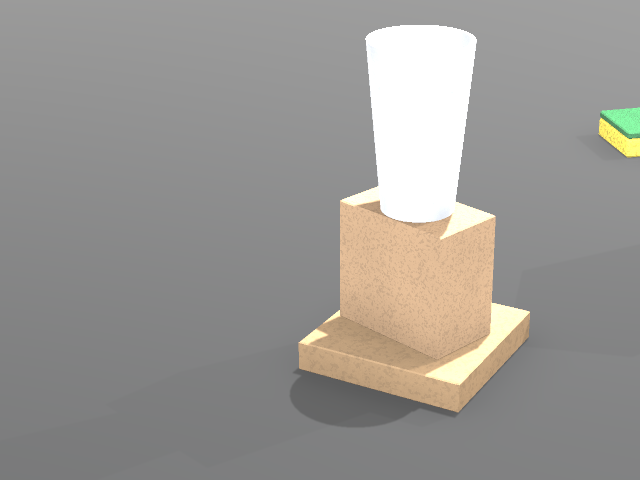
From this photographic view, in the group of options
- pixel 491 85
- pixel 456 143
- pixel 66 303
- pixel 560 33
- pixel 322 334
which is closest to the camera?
pixel 456 143

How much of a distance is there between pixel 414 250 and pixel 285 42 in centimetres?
80.3

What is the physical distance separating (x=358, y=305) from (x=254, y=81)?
0.61 m

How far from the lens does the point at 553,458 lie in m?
0.80

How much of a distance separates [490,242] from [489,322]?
0.187 feet

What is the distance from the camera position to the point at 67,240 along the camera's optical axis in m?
1.09

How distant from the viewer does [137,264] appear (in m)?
1.05

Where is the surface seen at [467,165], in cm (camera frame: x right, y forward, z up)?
(13.1, 123.9, 6.6)

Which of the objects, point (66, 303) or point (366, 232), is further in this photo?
point (66, 303)

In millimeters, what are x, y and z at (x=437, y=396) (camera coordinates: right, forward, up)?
(72, 851, -96)

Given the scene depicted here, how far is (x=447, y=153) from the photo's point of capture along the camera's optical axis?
2.749ft

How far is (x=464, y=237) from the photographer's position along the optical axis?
849mm

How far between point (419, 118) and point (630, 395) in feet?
0.72

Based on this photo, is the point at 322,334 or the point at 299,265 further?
the point at 299,265

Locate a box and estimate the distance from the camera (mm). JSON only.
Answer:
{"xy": [417, 274], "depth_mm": 856}

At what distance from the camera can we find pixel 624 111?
51.08 inches

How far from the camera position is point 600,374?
2.920ft

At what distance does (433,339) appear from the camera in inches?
33.96
